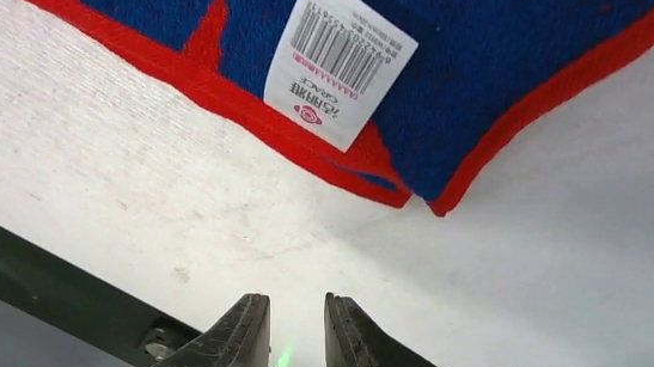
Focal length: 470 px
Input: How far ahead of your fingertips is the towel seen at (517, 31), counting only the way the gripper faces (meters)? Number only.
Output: 0.030
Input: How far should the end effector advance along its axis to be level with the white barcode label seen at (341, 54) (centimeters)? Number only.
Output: 3.0
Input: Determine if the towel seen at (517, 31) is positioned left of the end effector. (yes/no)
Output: no
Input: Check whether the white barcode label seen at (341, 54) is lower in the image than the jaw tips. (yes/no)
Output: no
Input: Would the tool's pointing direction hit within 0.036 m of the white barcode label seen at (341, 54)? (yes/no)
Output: no
